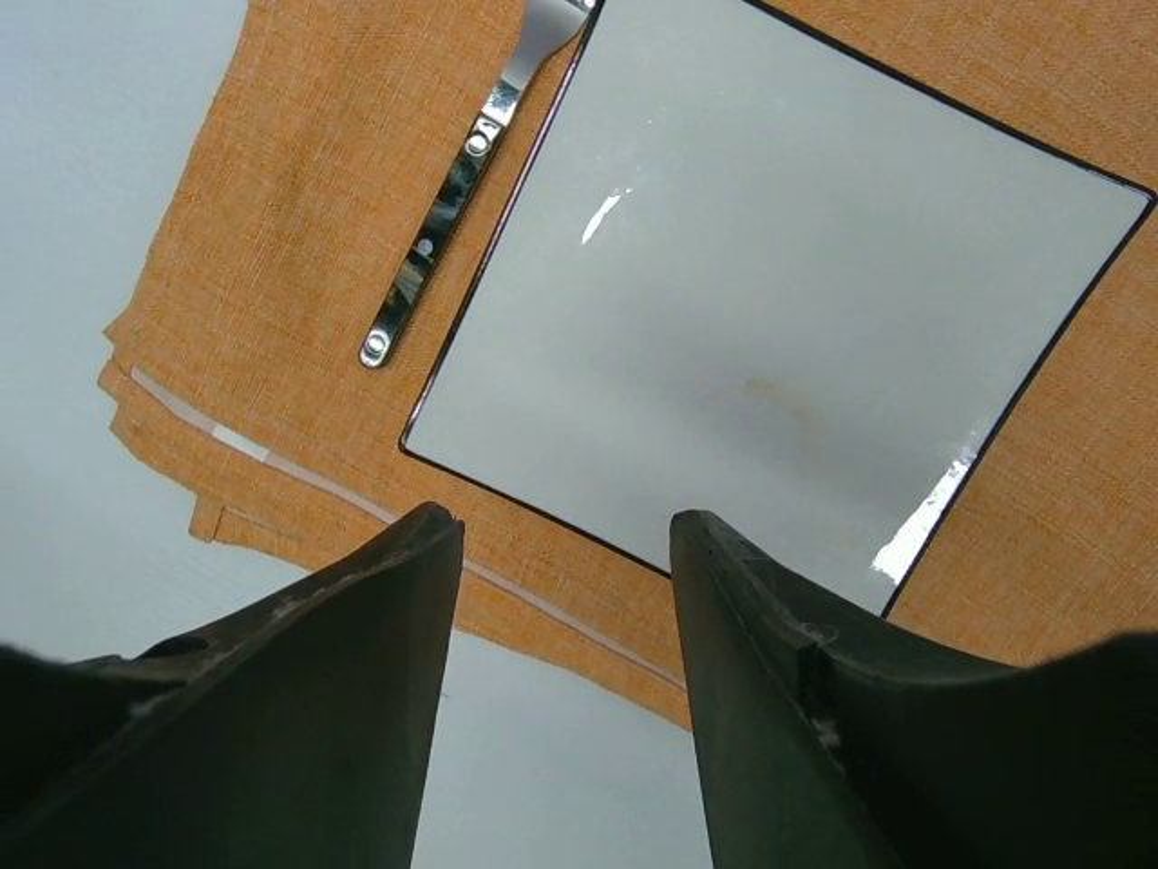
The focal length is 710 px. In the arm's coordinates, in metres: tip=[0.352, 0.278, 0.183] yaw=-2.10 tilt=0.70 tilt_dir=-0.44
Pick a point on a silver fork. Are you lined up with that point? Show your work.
Silver fork: at (536, 40)
Spot straight below the gripper: (593, 413)
Error right in the picture: about -0.025 m
Error up in the picture: about 0.145 m
Picture right, in the arm's axes = (cos(yaw), sin(yaw)) = (cos(-2.10), sin(-2.10)) = (-0.505, -0.863)
Picture up, in the arm's axes = (-sin(yaw), cos(yaw)) = (0.863, -0.505)
Move = error right * picture right + error up * picture up = -0.025 * (-0.505, -0.863) + 0.145 * (0.863, -0.505) = (0.138, -0.052) m
Target = tip + move = (0.352, 0.278) + (0.138, -0.052) = (0.490, 0.226) m
Length of the move = sqrt(0.138^2 + (-0.052)^2) = 0.147 m
Lined up (within 0.02 m)? 0.147 >= 0.02, so no
